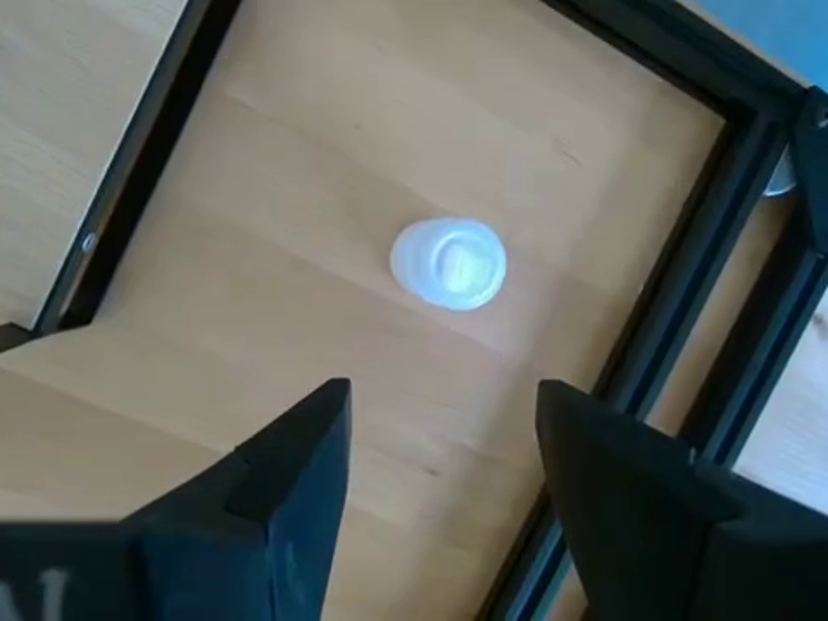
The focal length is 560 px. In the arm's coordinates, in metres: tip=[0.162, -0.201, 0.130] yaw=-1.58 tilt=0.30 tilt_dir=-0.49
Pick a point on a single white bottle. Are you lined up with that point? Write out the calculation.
Single white bottle: at (449, 261)
Going straight down, the gripper lands at: (371, 318)
Offset right in the picture: about 0.021 m
Offset up in the picture: about 0.027 m
Picture right, in the arm's axes = (cos(yaw), sin(yaw)) = (cos(-1.58), sin(-1.58)) = (-0.009, -1.000)
Picture up, in the arm's axes = (-sin(yaw), cos(yaw)) = (1.000, -0.009)
Move = offset right * picture right + offset up * picture up = 0.021 * (-0.009, -1.000) + 0.027 * (1.000, -0.009) = (0.027, -0.021) m
Goal = tip + move = (0.162, -0.201) + (0.027, -0.021) = (0.189, -0.222) m
Distance to move = sqrt(0.027^2 + (-0.021)^2) = 0.034 m
Lined up (within 0.02 m)? 0.034 >= 0.02, so no
